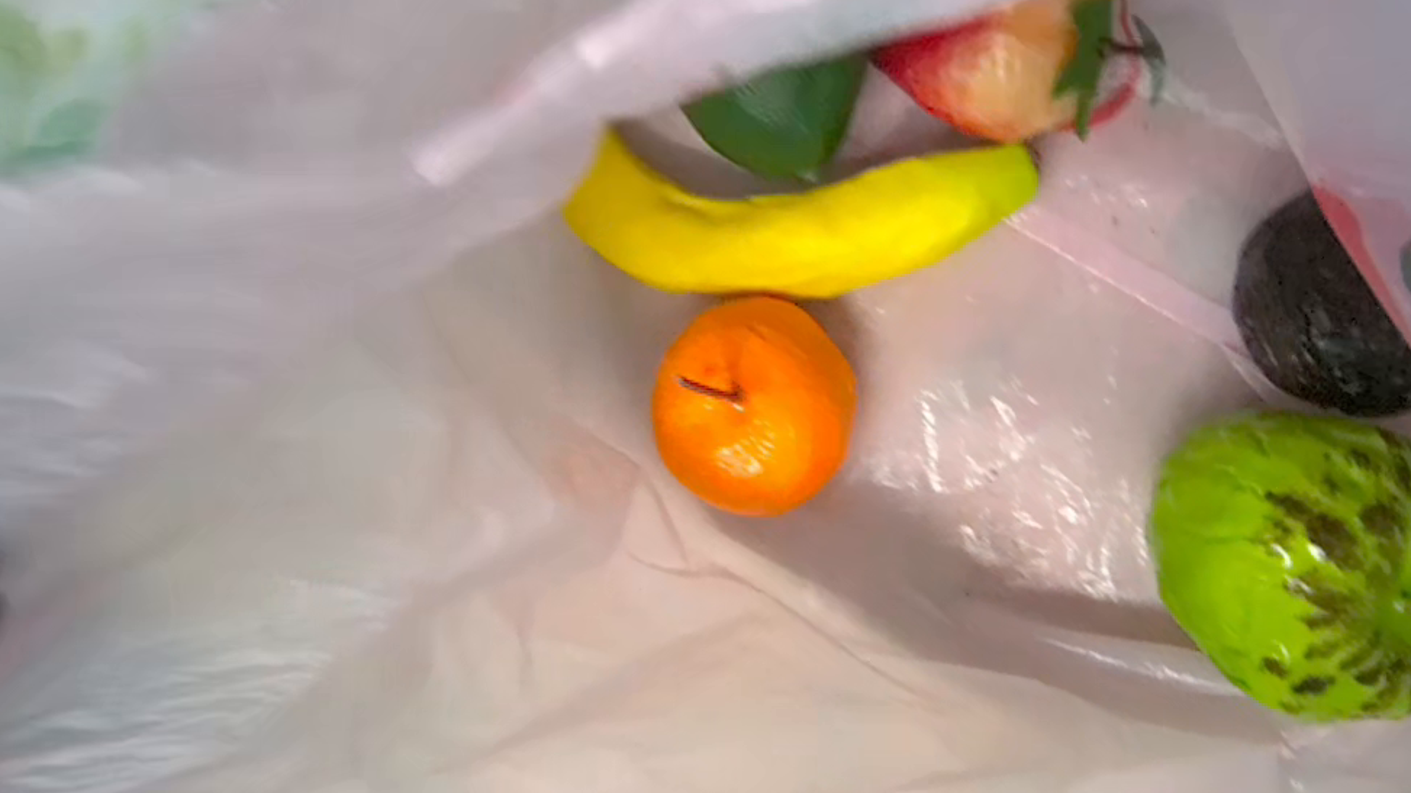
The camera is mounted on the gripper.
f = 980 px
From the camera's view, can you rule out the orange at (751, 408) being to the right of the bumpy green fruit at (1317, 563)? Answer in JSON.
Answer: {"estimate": "yes"}
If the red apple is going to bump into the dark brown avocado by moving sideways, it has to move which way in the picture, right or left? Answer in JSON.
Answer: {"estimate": "right"}
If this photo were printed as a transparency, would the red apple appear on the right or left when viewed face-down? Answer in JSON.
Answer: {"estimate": "left"}
